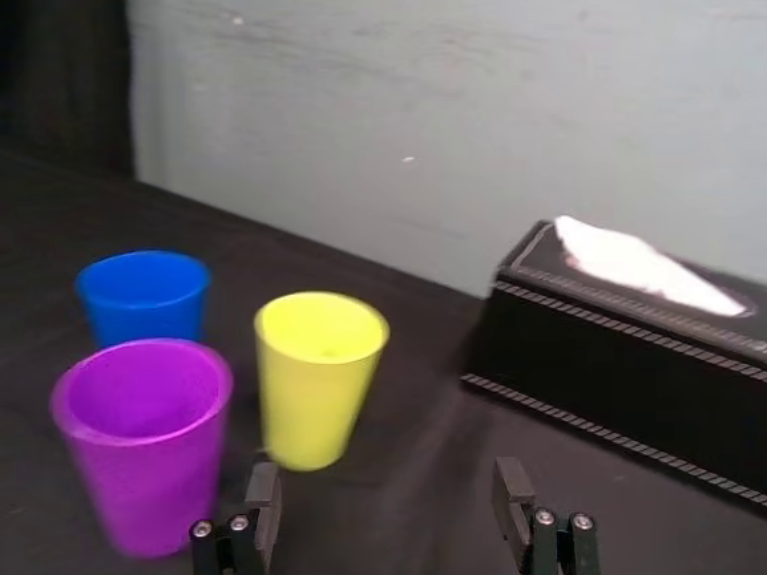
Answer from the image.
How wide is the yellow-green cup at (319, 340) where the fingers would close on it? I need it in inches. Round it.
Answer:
2 in, roughly.
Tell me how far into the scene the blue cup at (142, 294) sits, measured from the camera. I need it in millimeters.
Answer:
Roughly 310 mm from the viewpoint.
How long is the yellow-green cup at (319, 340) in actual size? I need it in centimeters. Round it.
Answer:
around 10 cm
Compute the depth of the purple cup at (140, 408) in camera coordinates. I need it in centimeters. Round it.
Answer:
25 cm.
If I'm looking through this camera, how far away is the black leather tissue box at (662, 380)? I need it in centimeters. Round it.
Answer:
The depth is 30 cm.
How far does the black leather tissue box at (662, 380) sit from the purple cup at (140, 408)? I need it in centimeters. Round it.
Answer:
They're about 28 cm apart.
